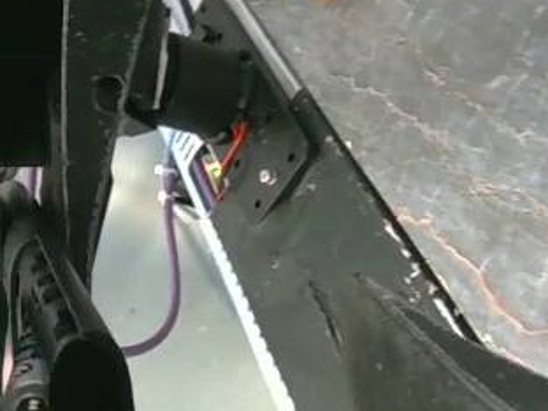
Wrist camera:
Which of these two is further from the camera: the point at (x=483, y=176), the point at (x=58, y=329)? It's the point at (x=483, y=176).
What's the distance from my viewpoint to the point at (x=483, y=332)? Roughly 358 mm from the viewpoint.
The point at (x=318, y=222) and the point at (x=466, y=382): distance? The distance is about 357 mm.
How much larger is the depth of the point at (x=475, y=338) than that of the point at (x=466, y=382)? That's about 268 mm.
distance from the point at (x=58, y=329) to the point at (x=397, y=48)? Roughly 350 mm in a straight line.
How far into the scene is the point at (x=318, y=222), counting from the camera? The depth is 452 mm.
